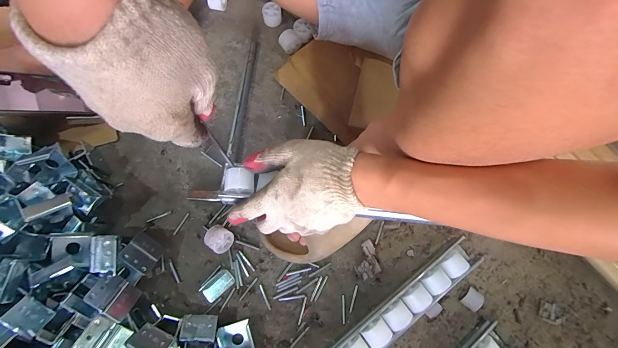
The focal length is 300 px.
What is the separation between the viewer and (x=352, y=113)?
0.495 m

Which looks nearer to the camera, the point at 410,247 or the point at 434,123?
the point at 434,123

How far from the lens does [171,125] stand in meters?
0.193

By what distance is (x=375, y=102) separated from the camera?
0.495 metres

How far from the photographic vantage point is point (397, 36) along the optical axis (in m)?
0.389

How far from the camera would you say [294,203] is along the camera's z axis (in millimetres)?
313

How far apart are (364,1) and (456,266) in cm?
37.9

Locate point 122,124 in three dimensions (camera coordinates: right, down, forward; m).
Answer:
(-0.120, -0.032, 0.193)

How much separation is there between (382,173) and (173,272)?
349mm

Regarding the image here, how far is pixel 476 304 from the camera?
433 mm

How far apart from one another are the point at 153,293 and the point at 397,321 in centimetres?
34.1

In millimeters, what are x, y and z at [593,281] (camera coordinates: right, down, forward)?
(437, 165, 459)

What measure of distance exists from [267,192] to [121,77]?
0.185 m

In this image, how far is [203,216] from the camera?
1.535ft

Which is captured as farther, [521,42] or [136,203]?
[136,203]

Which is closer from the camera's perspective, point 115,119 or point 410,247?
point 115,119

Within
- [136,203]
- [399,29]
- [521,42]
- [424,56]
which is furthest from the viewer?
[136,203]

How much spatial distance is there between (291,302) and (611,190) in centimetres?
37.1

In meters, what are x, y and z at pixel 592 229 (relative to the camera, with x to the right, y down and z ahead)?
(0.182, 0.036, 0.192)

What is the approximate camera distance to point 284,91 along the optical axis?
20.89 inches

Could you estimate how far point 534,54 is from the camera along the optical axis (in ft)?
0.348

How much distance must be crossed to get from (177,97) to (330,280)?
13.74 inches

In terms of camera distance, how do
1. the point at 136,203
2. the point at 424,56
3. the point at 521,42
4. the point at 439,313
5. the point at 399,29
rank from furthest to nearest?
the point at 136,203
the point at 439,313
the point at 399,29
the point at 424,56
the point at 521,42
